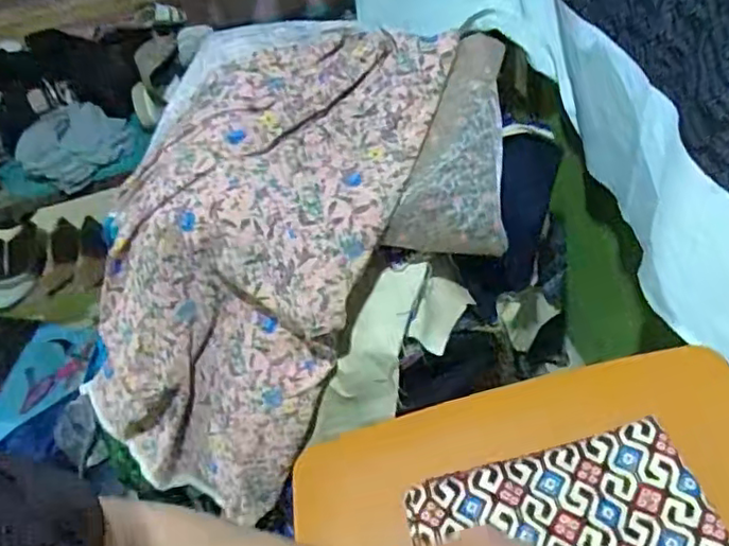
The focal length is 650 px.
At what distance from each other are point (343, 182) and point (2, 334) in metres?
1.34

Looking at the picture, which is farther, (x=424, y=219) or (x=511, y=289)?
(x=511, y=289)

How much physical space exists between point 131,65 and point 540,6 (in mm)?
766

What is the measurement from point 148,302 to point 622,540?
0.62m

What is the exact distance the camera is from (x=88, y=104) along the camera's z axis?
1.28 meters

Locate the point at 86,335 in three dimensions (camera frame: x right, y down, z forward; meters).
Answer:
(-0.740, 0.167, 1.763)

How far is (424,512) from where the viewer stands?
1.932 feet

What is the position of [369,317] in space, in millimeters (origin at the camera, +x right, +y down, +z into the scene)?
(7, 59, 854)

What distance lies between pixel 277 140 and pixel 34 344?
1.24m

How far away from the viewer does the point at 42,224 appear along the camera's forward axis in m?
1.64

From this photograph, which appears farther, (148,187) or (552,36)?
(552,36)

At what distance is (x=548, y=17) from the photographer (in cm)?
107.8

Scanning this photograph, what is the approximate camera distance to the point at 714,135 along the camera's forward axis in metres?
0.63

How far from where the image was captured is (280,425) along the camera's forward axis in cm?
87.6

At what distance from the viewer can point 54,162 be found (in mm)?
1161

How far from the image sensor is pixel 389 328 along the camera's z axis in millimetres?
861

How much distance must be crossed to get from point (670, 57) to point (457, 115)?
25.7 cm

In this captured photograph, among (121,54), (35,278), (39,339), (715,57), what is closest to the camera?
(715,57)

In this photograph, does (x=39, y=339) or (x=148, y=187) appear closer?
(x=148, y=187)

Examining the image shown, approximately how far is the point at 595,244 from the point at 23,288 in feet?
4.33

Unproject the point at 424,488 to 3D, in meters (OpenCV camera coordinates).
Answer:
(0.057, 0.202, 0.605)

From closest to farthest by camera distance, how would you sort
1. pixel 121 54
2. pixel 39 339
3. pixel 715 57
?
pixel 715 57 < pixel 121 54 < pixel 39 339

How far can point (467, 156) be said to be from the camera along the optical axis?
84.1cm
